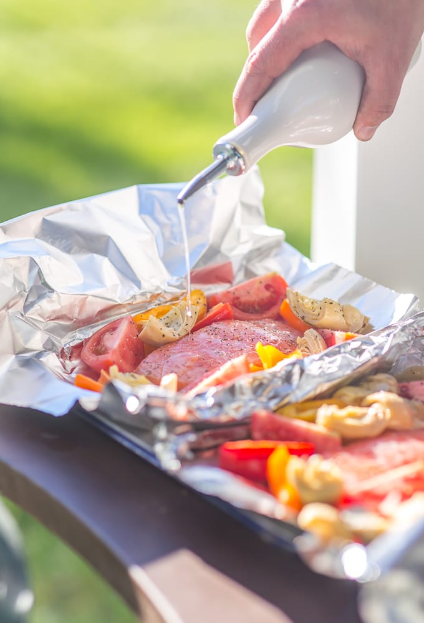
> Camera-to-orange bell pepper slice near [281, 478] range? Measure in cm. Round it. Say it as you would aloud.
Sixty-two centimetres
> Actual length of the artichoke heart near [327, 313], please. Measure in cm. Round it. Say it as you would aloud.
Six centimetres
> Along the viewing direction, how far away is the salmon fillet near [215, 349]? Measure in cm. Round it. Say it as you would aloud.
Seventy-eight centimetres
